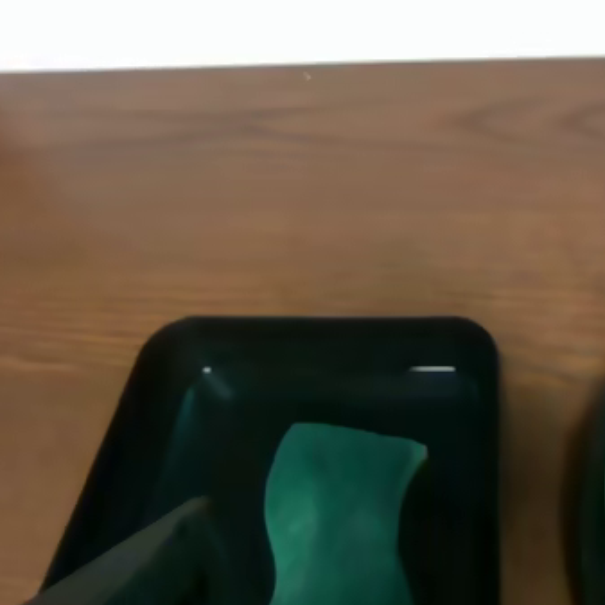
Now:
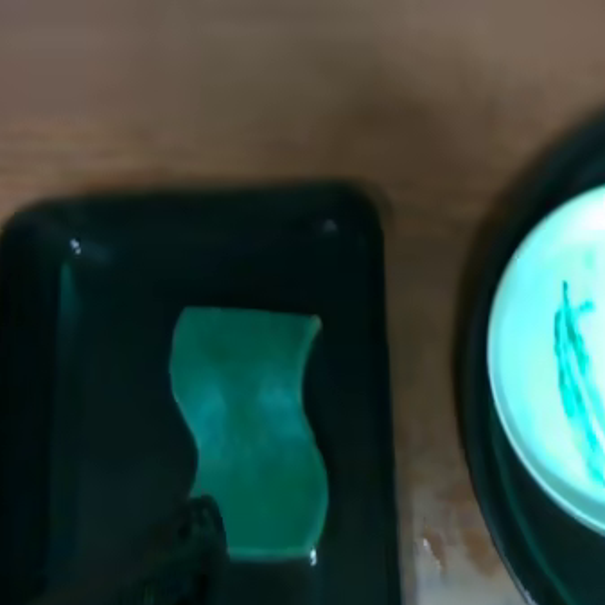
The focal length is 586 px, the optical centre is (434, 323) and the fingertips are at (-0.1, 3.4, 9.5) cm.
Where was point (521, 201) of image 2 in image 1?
out of view
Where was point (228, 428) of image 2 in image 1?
[316, 550]
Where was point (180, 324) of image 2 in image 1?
[286, 438]
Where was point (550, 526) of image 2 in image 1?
out of view
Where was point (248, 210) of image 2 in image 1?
[368, 341]
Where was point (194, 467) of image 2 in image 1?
[271, 592]
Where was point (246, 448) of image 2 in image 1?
[331, 576]
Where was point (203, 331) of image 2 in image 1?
[308, 445]
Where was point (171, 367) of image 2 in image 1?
[268, 482]
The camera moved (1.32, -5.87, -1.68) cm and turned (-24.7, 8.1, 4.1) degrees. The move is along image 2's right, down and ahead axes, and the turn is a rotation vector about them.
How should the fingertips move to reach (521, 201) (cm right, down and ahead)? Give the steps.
Match in image 1: out of view, so can't triangulate
Estimated depth ≈ 33.0 cm
Right of the camera = (x − centre x) × depth / focal length = (521 − 434) × 33.0 / 586 = 4.9 cm
Down from the camera = (y − centre y) × depth / focal length = (201 − 323) × 33.0 / 586 = -6.9 cm
From the fingertips = (right, down, depth) − fingertips = (4.9, -6.9, 33.0) − (-0.1, 3.4, 9.5) = (5.0, -10.3, 23.5) cm
Between the fingers? no
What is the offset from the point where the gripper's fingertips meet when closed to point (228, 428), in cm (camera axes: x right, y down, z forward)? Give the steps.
Match in image 1: (316, 550)
Lens distortion: small
Corrected for the turn = (316, 550) rotated by (24.7, -8.1, -4.1) degrees = (245, 300)
Shift in y = 300 − 428 = -128 px
Pixels from centre = 300 − 323 = -23 px
Depth = (focal length × move down − pixels from centre × move ahead) / shift = (586 × (-5.87) − (-23) × (-1.68)) / (-128) = (-3439.82 − 38.64) / (-128) = -3478.46 / (-128) = 27.2 cm
Right of the camera = (x − centre x) × depth / focal length = (228 − 434) × 27.2 / 586 = -9.6 cm
Down from the camera = (y − centre y) × depth / focal length = (428 − 323) × 27.2 / 586 = 4.9 cm
From the fingertips = (right, down, depth) − fingertips = (-9.6, 4.9, 27.2) − (-0.1, 3.4, 9.5) = (-9.5, 1.5, 17.7) cm
Between the fingers? no
